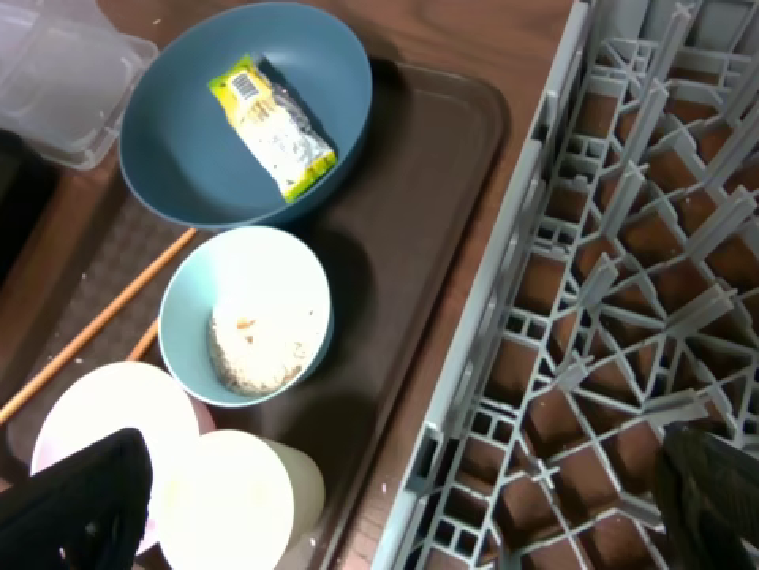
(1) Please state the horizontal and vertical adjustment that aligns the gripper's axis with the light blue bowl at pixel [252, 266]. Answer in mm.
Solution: left: 102 millimeters and down: 70 millimeters
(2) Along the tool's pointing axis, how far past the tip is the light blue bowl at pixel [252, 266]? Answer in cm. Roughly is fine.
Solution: 26 centimeters
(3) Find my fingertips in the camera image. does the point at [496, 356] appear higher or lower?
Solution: higher
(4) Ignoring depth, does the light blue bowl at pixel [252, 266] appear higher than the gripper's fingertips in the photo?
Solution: yes
